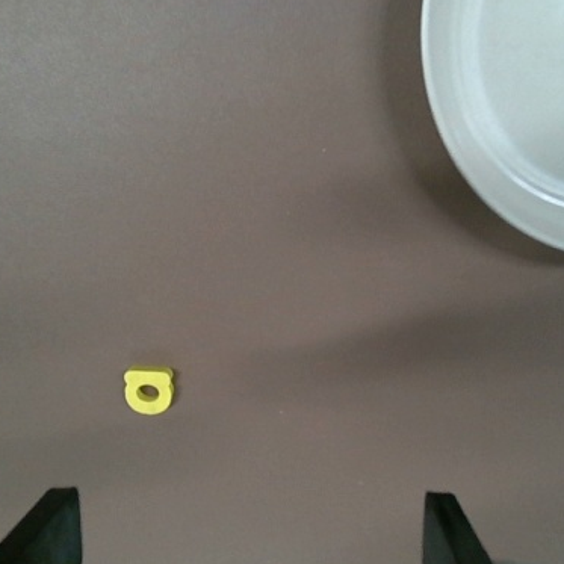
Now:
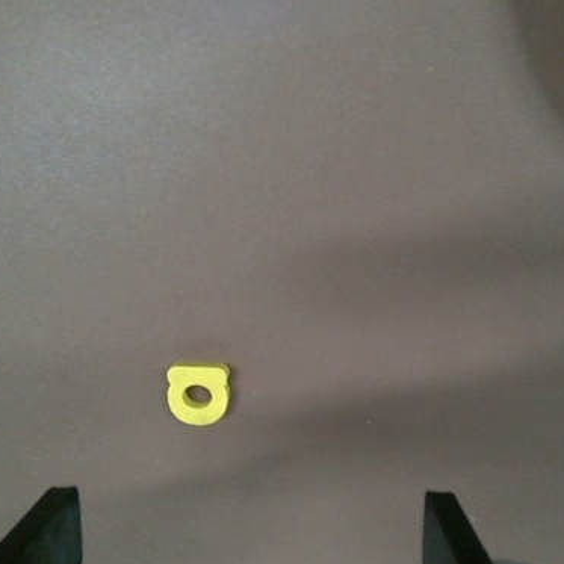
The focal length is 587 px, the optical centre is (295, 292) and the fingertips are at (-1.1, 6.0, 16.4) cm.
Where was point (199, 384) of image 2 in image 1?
[149, 384]
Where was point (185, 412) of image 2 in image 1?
[138, 404]
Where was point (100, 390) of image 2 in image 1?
[72, 387]
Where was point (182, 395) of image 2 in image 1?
[136, 392]
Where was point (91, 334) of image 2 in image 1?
[63, 345]
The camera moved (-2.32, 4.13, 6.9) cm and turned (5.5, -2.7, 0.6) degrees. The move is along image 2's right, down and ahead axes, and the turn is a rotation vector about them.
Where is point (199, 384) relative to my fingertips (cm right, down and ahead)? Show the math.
Match in image 1: (149, 384)
Lens distortion: small
Without the rotation = (149, 384) rotated by (-5.5, 2.7, -0.6) degrees = (177, 443)
Shift in y = 443 - 384 = 59 px
Pixels from centre = 443 - 292 = 151 px
Depth = (focal length * move down - pixels from centre * move ahead) / shift = (587 * 4.13 - 151 * 6.9) / 59 = (2424.31 - 1041.9) / 59 = 1382.41 / 59 = 23.4 cm
Right of the camera = (x - centre x) * depth / focal length = (199 - 295) * 23.4 / 587 = -3.8 cm
Down from the camera = (y - centre y) * depth / focal length = (384 - 292) * 23.4 / 587 = 3.7 cm
From the fingertips = (right, down, depth) - fingertips = (-3.8, 3.7, 23.4) - (-1.1, 6.0, 16.4) = (-2.7, -2.3, 7.0) cm
Between the fingers? no
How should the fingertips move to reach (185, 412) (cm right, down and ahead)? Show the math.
Match in image 1: (138, 404)
Lens distortion: small
Without the rotation = (138, 404) rotated by (-5.5, 2.7, -0.6) degrees = (166, 464)
Shift in y = 464 - 412 = 52 px
Pixels from centre = 464 - 292 = 172 px
Depth = (focal length * move down - pixels from centre * move ahead) / shift = (587 * 4.13 - 172 * 6.9) / 52 = (2424.31 - 1186.8) / 52 = 1237.51 / 52 = 23.8 cm
Right of the camera = (x - centre x) * depth / focal length = (185 - 295) * 23.8 / 587 = -4.5 cm
Down from the camera = (y - centre y) * depth / focal length = (412 - 292) * 23.8 / 587 = 4.9 cm
From the fingertips = (right, down, depth) - fingertips = (-4.5, 4.9, 23.8) - (-1.1, 6.0, 16.4) = (-3.4, -1.1, 7.4) cm
Between the fingers? no
